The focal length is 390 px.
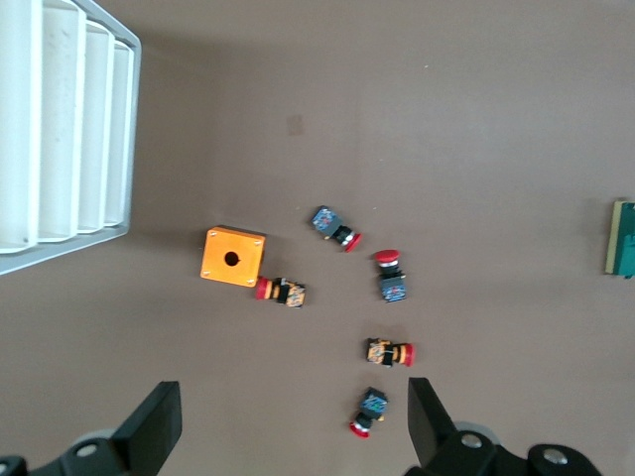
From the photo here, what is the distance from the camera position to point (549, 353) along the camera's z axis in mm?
661

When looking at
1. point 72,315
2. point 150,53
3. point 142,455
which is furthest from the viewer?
point 72,315

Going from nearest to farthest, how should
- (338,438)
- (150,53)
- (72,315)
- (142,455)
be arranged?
(142,455) → (150,53) → (72,315) → (338,438)

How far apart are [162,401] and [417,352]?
575 millimetres

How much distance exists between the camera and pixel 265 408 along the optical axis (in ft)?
2.144

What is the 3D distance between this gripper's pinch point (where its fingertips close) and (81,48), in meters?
0.450

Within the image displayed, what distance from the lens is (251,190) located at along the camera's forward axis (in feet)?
1.933

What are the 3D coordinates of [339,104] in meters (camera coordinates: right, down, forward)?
(0.029, -0.205, 0.573)

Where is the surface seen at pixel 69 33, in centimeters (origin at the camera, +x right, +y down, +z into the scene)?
(-26.8, -22.4, 40.8)

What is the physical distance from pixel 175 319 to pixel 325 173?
337 mm

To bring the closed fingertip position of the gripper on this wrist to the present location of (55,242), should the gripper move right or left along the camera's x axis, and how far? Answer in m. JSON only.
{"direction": "left", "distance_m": 0.290}

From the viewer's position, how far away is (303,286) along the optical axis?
0.617 meters

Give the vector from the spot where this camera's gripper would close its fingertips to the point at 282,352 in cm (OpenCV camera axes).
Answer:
(-5.3, 12.1, 47.3)

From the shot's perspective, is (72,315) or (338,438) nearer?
(72,315)

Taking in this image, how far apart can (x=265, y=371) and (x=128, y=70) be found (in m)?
0.500

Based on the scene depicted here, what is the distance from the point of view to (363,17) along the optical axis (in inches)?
21.77

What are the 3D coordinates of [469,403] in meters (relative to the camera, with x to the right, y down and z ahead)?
(0.262, 0.282, 0.670)

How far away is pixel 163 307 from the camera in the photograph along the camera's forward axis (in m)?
0.615

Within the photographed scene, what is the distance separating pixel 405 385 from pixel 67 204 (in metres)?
0.566

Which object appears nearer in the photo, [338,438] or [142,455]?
[142,455]

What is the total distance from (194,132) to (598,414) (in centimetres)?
84.2

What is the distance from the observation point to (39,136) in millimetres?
371

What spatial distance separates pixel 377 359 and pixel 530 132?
1.412 feet

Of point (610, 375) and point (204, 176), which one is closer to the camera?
point (204, 176)

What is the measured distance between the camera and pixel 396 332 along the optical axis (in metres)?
0.641

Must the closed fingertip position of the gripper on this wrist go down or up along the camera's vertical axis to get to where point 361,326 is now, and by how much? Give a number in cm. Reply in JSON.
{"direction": "down", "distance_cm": 7.7}

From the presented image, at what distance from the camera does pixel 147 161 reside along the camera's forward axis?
0.575 m
